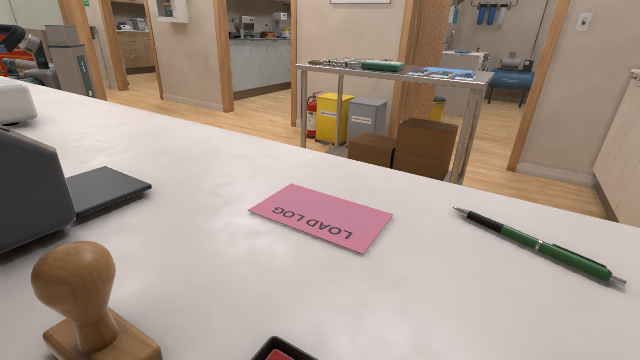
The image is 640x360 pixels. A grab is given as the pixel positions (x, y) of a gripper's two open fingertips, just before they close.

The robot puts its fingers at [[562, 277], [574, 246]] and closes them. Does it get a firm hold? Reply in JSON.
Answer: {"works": true}

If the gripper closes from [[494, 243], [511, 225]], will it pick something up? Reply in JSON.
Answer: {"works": true}

